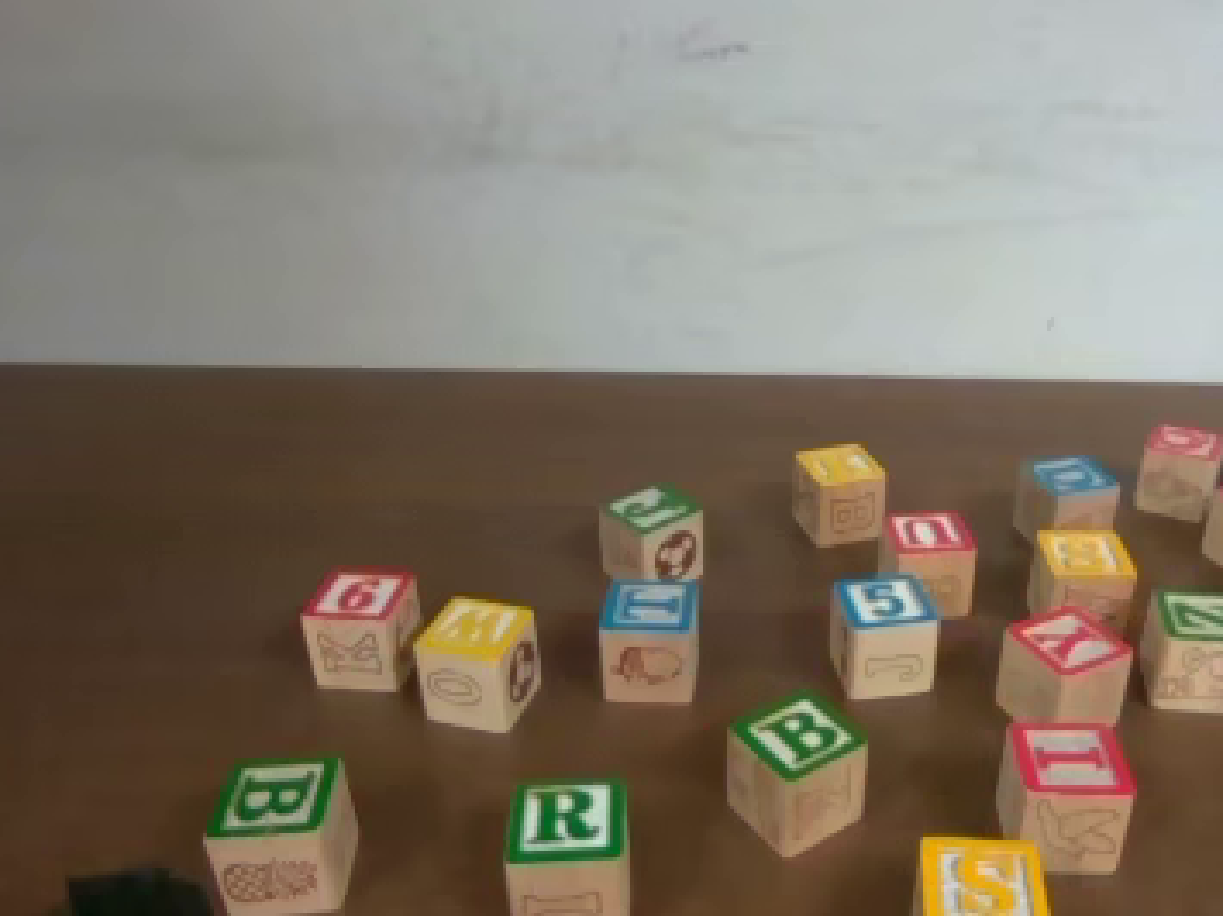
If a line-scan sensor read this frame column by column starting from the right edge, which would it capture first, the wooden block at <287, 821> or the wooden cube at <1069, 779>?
the wooden cube
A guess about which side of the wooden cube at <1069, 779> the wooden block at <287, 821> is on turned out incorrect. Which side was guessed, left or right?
right
